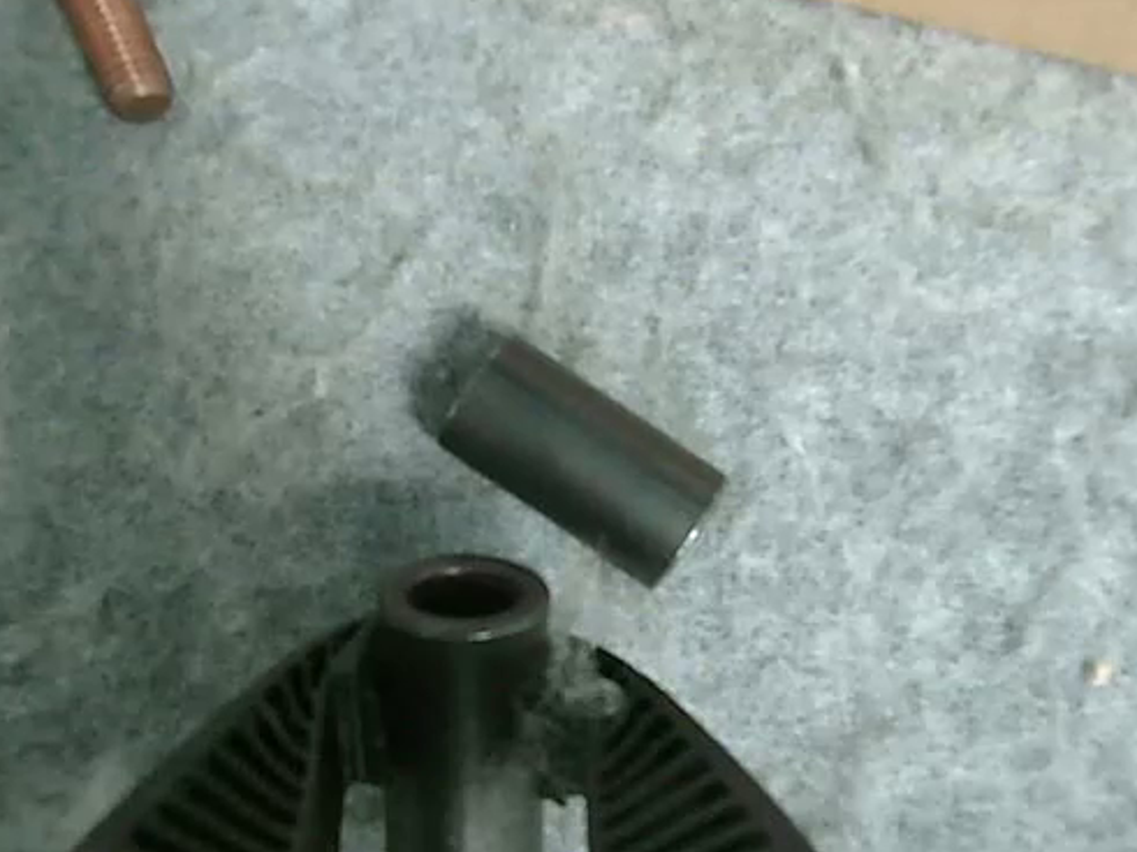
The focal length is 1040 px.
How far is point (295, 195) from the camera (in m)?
0.146
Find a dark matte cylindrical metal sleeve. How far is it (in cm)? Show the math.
Location: (545, 434)
Opposite edges: (469, 382), (691, 534)
Size in the image = √((691 - 469)² + (534 - 382)²) = 269 px
Real size ≈ 3.2 cm
Depth = focal length × real size / size in the image = 1040 × 3.2 / 269 = 12.4 cm
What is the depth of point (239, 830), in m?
0.092
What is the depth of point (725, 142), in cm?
15.3
